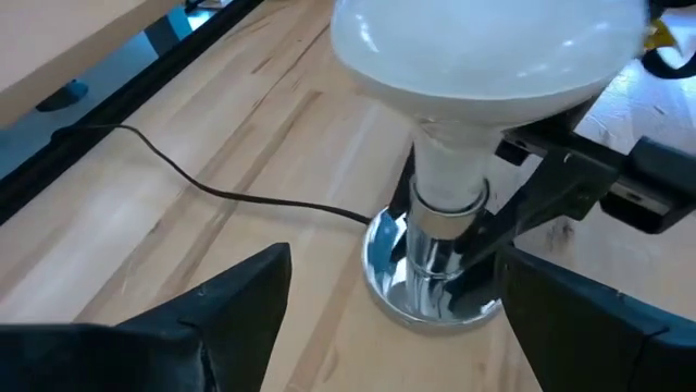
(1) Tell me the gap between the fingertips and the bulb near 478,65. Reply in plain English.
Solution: Straight-line range from the fingertips to the bulb near 478,65: 67 millimeters.
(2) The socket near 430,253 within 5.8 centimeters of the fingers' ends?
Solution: no
